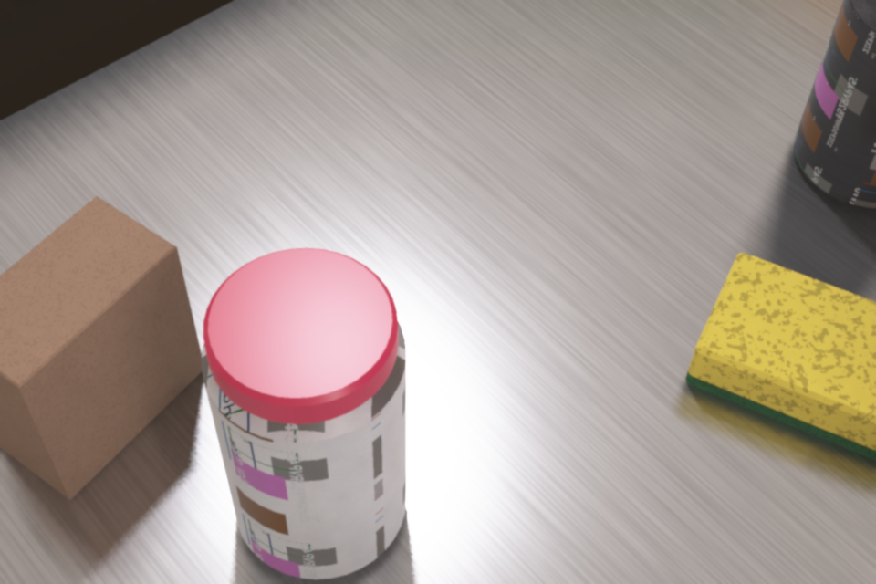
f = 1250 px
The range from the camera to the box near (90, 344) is 48.1 centimeters.
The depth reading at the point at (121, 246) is 49.7 centimeters.
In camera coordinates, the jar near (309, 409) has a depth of 40.5 centimeters.
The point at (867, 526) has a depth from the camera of 52.8 centimeters.
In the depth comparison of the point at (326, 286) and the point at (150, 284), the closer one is the point at (326, 286).
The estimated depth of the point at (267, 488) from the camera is 44.7 centimeters.
